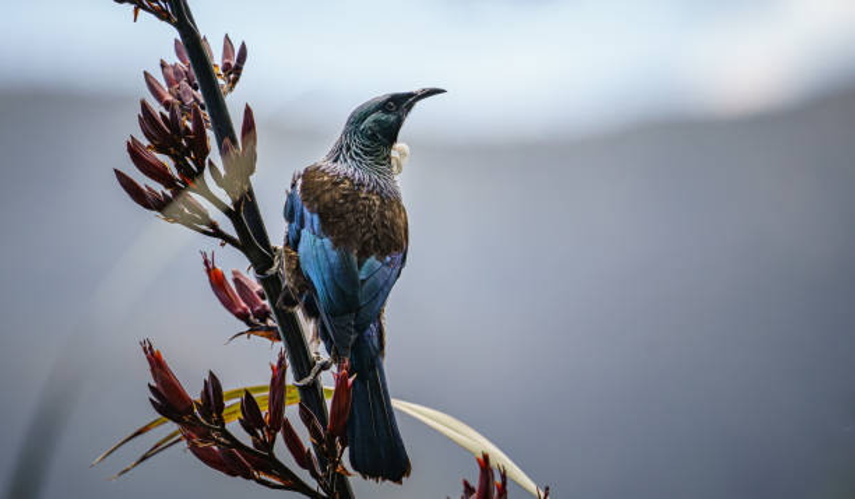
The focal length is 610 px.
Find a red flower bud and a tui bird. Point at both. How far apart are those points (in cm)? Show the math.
Red flower bud: pixel (225, 290), depth ≈ 43.7 cm
Tui bird: pixel (354, 267), depth ≈ 44.3 cm
Offset across the image ≈ 9.2 cm
Depth offset = 44.3 − 43.7 = 0.6 cm
Straight-line distance = √(offset across the image² + depth offset²) = √(9.2² + 0.6²) = 9.2 cm
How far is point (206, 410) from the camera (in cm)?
36.2
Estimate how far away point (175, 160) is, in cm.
35.7
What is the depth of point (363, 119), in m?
0.555
